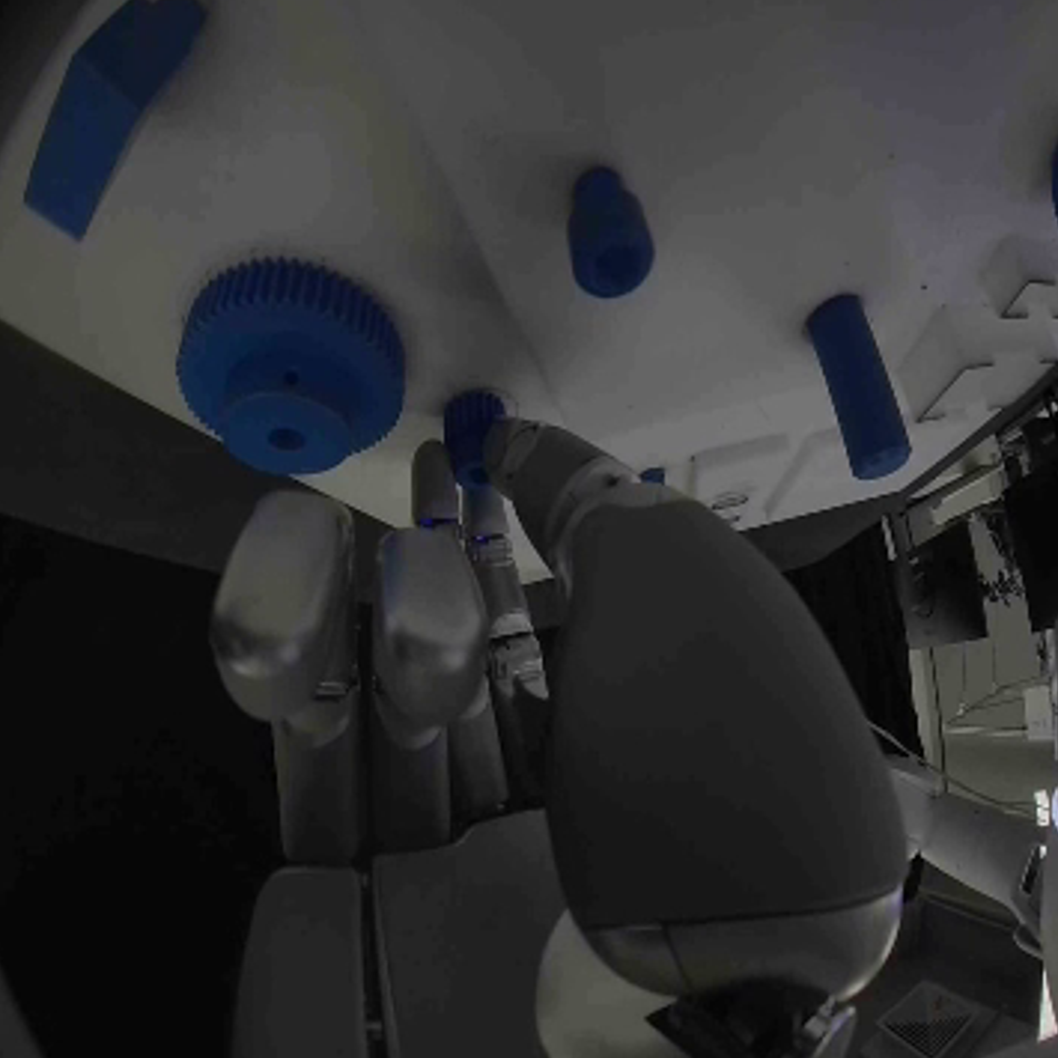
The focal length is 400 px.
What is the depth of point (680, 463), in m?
0.197
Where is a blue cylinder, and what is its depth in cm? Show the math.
Position in the image: (877, 445)
Endpoints: (830, 298), (886, 474)
Size in the image = sqrt((886 - 830)^2 + (474 - 298)^2) = 185 px
Real size: about 3.9 cm
Depth = focal length * real size / size in the image = 400 * 3.9 / 185 = 8.4 cm
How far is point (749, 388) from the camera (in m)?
0.118
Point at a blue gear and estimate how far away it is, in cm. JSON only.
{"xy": [290, 365], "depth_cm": 7.1}
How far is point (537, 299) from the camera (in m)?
0.077
